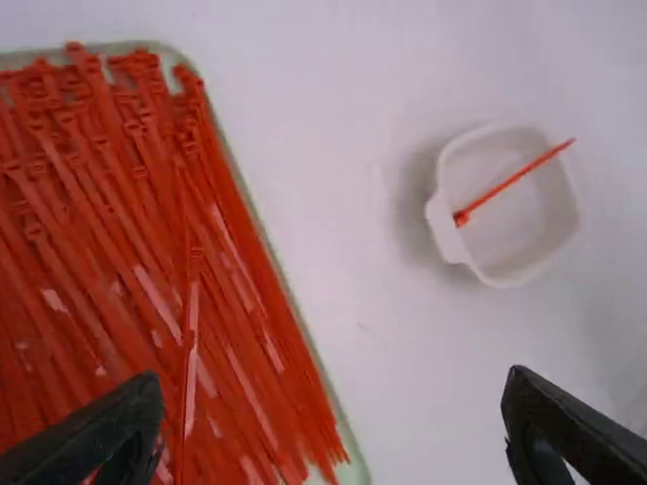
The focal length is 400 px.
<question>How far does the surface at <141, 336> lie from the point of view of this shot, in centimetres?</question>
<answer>The scene depth at the surface at <141, 336> is 23.9 cm.</answer>
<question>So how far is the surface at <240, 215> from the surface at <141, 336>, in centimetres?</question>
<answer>distance from the surface at <240, 215> to the surface at <141, 336> is roughly 10.1 cm</answer>
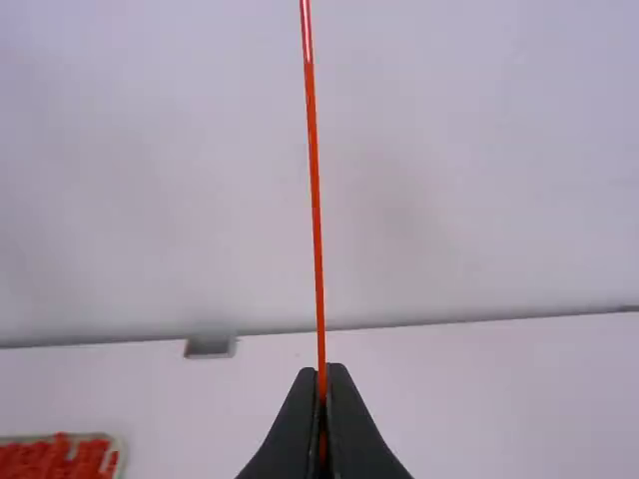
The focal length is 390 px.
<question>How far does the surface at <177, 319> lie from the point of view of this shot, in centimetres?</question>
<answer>The scene depth at the surface at <177, 319> is 52.0 cm.</answer>
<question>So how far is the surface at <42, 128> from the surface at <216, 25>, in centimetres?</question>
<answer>distance from the surface at <42, 128> to the surface at <216, 25> is roughly 18.6 cm</answer>
